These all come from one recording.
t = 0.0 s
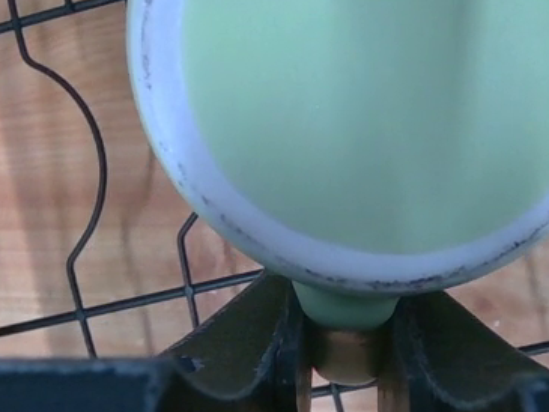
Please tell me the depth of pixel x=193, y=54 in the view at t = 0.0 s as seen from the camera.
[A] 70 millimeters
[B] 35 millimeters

[A] 70 millimeters

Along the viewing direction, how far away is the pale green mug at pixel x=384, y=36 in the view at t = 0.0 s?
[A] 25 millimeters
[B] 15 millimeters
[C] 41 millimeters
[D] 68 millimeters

[D] 68 millimeters

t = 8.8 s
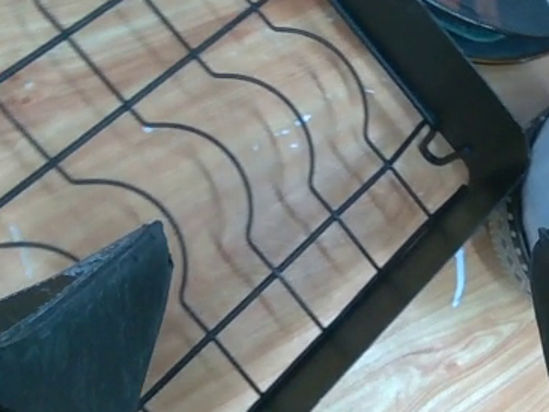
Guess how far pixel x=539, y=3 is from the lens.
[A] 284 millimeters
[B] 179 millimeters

[A] 284 millimeters

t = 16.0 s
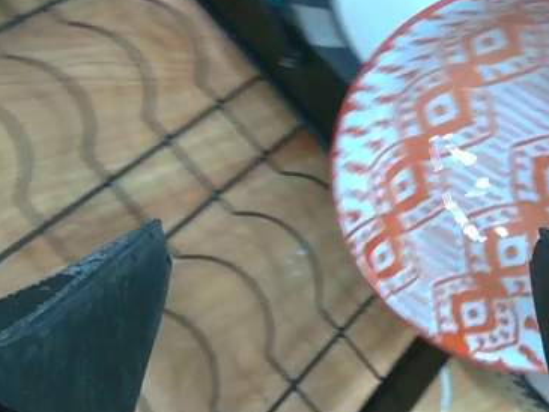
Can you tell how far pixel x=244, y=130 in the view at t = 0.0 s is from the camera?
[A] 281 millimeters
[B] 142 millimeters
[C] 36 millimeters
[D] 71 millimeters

[D] 71 millimeters

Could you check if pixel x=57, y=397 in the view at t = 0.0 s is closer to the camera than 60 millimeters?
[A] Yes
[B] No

[A] Yes

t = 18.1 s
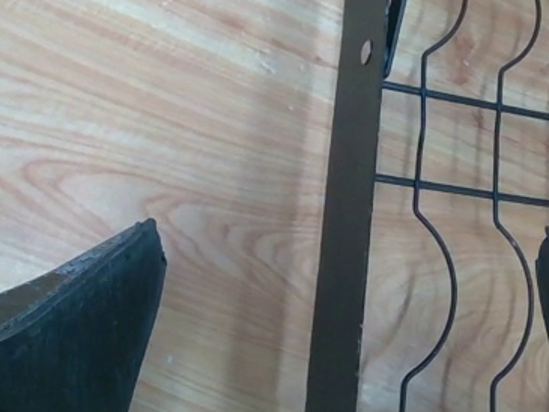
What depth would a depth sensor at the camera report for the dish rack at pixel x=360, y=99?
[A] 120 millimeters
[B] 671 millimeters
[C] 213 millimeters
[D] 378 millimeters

[C] 213 millimeters

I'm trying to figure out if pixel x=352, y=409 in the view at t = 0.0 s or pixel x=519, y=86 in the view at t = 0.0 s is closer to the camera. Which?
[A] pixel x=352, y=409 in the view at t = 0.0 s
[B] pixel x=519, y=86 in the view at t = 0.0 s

[B] pixel x=519, y=86 in the view at t = 0.0 s

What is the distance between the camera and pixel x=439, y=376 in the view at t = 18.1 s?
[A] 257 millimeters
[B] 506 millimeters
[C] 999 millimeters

[A] 257 millimeters

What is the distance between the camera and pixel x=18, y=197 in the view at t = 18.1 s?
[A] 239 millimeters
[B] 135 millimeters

[A] 239 millimeters

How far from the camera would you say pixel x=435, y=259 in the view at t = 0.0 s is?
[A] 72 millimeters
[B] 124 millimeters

[A] 72 millimeters

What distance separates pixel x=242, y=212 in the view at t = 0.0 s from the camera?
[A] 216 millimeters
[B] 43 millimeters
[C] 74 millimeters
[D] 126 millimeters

[C] 74 millimeters

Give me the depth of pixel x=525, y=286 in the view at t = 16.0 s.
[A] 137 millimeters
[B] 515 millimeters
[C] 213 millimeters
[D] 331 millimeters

[C] 213 millimeters

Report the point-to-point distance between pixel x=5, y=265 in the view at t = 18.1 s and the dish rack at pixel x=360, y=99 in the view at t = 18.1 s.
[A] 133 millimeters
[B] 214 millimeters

[A] 133 millimeters

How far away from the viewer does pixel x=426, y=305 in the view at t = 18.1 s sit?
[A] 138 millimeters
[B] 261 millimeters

[B] 261 millimeters

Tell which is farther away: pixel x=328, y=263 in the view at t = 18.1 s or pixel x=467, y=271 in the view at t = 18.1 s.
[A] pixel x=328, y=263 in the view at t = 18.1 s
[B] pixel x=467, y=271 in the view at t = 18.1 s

[B] pixel x=467, y=271 in the view at t = 18.1 s

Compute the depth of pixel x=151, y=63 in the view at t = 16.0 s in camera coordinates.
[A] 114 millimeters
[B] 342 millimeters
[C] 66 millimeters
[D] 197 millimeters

[B] 342 millimeters

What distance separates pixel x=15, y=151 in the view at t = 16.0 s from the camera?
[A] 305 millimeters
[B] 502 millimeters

[A] 305 millimeters

